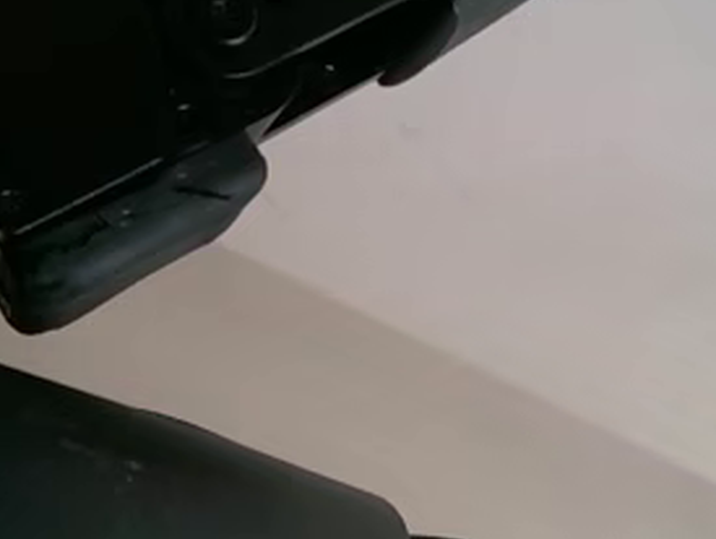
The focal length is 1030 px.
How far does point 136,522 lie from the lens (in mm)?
70

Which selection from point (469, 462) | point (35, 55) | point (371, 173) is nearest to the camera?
point (35, 55)

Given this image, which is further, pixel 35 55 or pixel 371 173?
pixel 371 173

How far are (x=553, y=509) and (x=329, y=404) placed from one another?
6.60 inches

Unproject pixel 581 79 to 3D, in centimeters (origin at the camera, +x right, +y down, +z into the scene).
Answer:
(8.8, -7.5, 40.6)

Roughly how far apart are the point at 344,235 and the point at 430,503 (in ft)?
0.68

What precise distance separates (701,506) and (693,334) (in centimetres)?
22.5

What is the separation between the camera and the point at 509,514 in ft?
2.29

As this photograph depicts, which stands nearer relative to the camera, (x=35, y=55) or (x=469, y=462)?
(x=35, y=55)

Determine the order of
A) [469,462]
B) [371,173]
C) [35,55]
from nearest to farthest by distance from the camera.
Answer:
1. [35,55]
2. [371,173]
3. [469,462]

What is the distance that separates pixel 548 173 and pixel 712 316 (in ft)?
0.41

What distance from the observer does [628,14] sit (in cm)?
36.5

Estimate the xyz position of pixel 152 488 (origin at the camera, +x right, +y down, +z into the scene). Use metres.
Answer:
(-0.014, 0.015, 0.071)

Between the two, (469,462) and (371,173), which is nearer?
(371,173)

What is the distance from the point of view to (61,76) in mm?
83

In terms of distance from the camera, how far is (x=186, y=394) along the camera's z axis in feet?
2.24

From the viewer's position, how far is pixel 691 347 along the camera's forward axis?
55.4 cm

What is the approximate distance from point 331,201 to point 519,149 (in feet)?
0.46

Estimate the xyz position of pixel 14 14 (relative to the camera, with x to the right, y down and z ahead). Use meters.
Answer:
(-0.028, -0.021, 0.082)

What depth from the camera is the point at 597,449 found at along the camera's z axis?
70.8 cm

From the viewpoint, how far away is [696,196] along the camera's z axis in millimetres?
438

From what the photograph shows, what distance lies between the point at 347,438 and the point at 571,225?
0.861 feet

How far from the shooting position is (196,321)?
688mm
